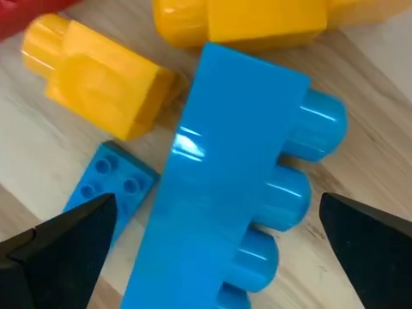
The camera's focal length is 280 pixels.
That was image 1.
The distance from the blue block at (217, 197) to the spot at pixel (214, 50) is 0.053 meters.
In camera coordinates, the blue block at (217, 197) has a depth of 0.106 meters.
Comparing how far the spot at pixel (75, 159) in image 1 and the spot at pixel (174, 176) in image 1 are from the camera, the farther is the spot at pixel (75, 159) in image 1.
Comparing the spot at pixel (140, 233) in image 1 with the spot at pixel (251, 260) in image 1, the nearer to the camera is the spot at pixel (251, 260) in image 1.
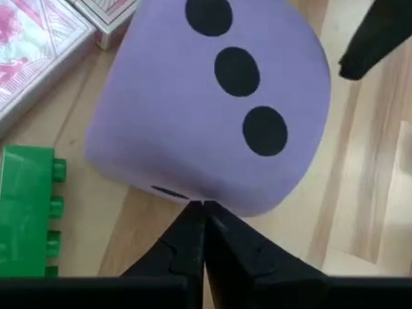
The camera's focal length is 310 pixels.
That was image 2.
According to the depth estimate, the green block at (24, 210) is 0.113 meters from the camera.
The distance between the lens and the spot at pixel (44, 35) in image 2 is 0.137 meters.
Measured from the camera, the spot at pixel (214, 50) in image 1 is 0.095 meters away.
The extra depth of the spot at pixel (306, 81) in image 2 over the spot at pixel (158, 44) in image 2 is 0.020 meters.
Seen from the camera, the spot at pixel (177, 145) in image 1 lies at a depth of 0.104 meters.
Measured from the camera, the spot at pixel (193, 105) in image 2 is 0.093 meters away.
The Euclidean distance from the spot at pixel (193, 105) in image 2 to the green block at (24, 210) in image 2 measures 0.079 meters.
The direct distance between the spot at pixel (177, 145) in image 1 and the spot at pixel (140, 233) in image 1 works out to 0.070 meters.
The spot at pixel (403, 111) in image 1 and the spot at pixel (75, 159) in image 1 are 0.157 meters apart.
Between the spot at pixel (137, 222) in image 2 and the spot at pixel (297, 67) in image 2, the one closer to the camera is the spot at pixel (297, 67) in image 2.
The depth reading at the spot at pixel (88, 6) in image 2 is 0.146 meters.
